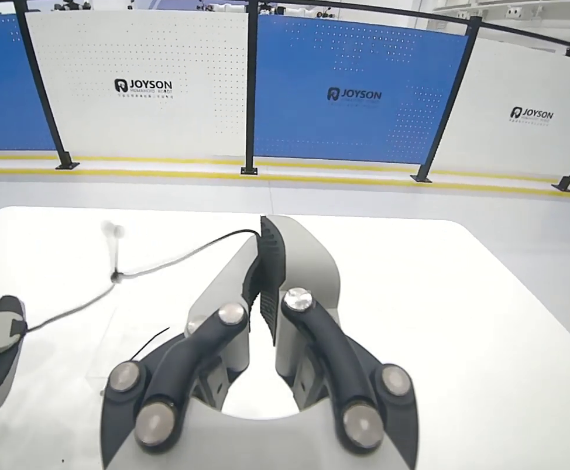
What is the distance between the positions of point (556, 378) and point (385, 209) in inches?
61.00

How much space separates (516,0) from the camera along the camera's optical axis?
3535 millimetres

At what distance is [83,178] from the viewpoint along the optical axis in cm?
204.0

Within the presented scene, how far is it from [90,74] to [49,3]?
0.490 m

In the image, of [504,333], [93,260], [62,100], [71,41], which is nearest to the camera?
[504,333]

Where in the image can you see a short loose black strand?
(149, 340)

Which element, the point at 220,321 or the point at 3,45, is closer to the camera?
the point at 220,321

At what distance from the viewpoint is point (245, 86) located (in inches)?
71.44

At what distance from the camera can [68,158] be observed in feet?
6.666

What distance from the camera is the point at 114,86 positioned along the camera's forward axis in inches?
69.31

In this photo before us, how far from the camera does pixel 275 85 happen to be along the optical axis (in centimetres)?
183.6

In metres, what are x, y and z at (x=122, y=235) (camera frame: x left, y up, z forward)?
(0.308, -0.009, 0.507)

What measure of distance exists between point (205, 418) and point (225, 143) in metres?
2.119

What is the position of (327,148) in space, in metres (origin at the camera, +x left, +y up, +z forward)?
(-0.287, 0.604, 2.104)

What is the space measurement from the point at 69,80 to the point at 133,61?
480mm

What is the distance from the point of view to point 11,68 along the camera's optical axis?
5.663 ft

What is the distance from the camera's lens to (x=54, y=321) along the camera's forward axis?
347 millimetres

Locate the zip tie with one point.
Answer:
[167,264]

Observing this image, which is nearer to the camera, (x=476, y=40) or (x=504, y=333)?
(x=504, y=333)
